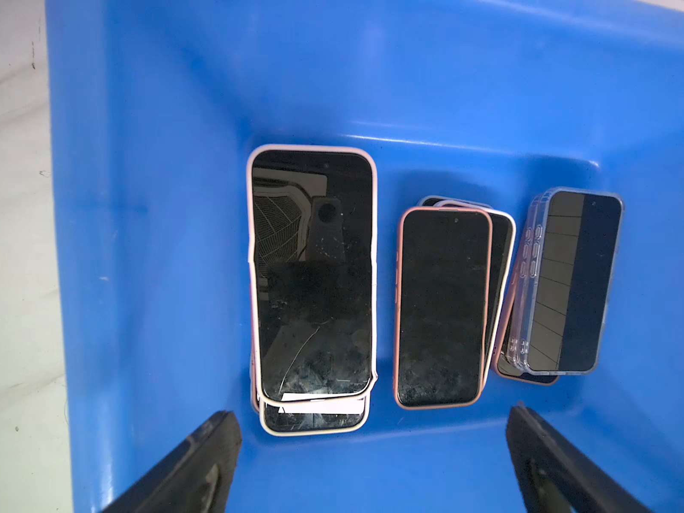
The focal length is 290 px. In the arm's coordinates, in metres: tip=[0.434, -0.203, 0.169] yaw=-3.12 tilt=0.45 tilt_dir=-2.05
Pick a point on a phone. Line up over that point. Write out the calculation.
Phone: at (445, 237)
Spot straight below the gripper: (327, 328)
Gap right in the image ≈ 0.090 m
Gap up in the image ≈ 0.054 m
Image right, in the arm's axes = (cos(yaw), sin(yaw)) = (cos(-3.12), sin(-3.12)) = (-1.000, -0.022)
Image up, in the arm's axes = (-sin(yaw), cos(yaw)) = (0.022, -1.000)
Move = gap right × image right + gap up × image up = 0.090 × (-1.000, -0.022) + 0.054 × (0.022, -1.000) = (-0.089, -0.056) m
Goal = tip + move = (0.434, -0.203) + (-0.089, -0.056) = (0.345, -0.259) m
Distance to move = √((-0.089)² + (-0.056)²) = 0.105 m
Lined up before the move (within 0.02 m)? 0.105 ≥ 0.02, so no
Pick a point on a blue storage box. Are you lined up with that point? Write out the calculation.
Blue storage box: at (496, 100)
Spot straight below the gripper: (327, 328)
Gap right in the image ≈ 0.105 m
Gap up in the image ≈ 0.135 m
Image right, in the arm's axes = (cos(yaw), sin(yaw)) = (cos(-3.12), sin(-3.12)) = (-1.000, -0.022)
Image up, in the arm's axes = (-sin(yaw), cos(yaw)) = (0.022, -1.000)
Move = gap right × image right + gap up × image up = 0.105 × (-1.000, -0.022) + 0.135 × (0.022, -1.000) = (-0.102, -0.137) m
Goal = tip + move = (0.434, -0.203) + (-0.102, -0.137) = (0.332, -0.340) m
Distance to move = √((-0.102)² + (-0.137)²) = 0.171 m
Lined up (within 0.02 m)? 0.171 ≥ 0.02, so no
